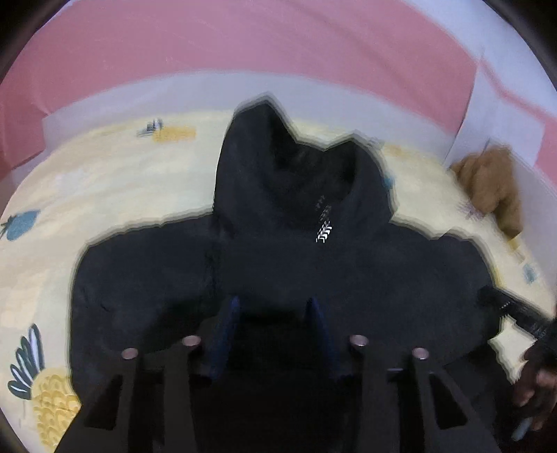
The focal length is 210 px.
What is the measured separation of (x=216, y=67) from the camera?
42.7 cm

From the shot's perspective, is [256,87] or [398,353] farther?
[256,87]

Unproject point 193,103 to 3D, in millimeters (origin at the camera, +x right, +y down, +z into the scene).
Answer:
(-239, -399, 489)

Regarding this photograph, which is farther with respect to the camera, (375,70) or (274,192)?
(375,70)

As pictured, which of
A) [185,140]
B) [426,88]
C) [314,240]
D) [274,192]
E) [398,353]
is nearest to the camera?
[398,353]

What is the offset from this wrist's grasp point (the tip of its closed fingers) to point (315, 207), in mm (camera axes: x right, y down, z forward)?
(44, -73, 104)

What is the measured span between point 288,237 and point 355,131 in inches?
23.92

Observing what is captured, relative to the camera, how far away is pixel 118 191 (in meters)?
0.284

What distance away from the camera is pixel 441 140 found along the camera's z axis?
2.099 ft

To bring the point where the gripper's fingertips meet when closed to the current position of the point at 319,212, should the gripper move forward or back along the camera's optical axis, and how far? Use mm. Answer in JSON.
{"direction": "forward", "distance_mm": 102}

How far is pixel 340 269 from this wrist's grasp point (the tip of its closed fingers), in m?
0.089

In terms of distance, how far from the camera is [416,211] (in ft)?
1.356

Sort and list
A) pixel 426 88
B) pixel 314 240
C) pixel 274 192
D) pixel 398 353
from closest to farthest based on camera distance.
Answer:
pixel 398 353 < pixel 314 240 < pixel 274 192 < pixel 426 88

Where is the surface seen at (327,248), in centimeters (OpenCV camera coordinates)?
(5.2, 0.6, 21.4)

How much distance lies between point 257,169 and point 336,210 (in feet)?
0.345

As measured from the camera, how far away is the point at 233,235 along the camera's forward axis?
0.205 metres

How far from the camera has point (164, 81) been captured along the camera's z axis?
1.364ft

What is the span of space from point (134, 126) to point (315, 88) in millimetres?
540

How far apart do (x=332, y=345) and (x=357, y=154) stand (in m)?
0.306

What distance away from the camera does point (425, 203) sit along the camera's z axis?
45.6 cm

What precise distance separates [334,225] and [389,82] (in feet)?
2.111

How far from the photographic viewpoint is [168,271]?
0.512ft

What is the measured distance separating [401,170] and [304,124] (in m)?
0.337

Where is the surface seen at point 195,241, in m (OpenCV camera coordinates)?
(-0.074, 0.000, 0.186)

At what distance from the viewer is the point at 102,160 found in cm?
33.3

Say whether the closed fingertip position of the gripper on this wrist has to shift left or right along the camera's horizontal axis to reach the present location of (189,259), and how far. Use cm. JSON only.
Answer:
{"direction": "left", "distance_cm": 7.2}
